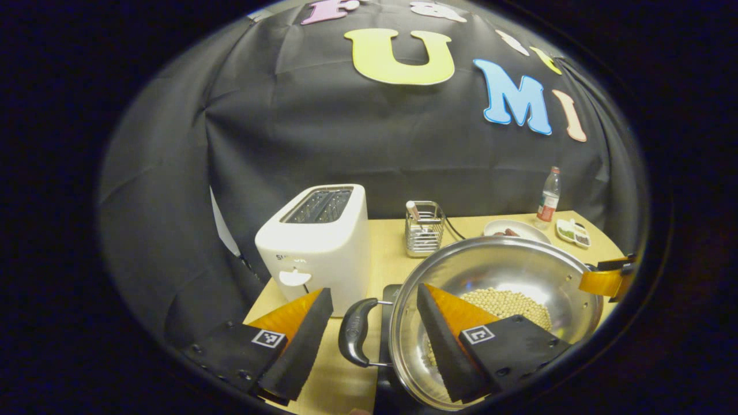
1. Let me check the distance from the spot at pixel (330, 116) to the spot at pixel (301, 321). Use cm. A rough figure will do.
50 cm
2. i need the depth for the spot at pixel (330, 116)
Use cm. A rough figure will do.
43 cm
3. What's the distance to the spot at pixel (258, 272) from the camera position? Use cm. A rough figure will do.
75 cm
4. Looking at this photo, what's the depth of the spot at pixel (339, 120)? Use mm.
434 mm
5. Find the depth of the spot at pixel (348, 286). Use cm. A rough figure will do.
20 cm
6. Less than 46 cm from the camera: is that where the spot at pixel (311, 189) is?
Yep
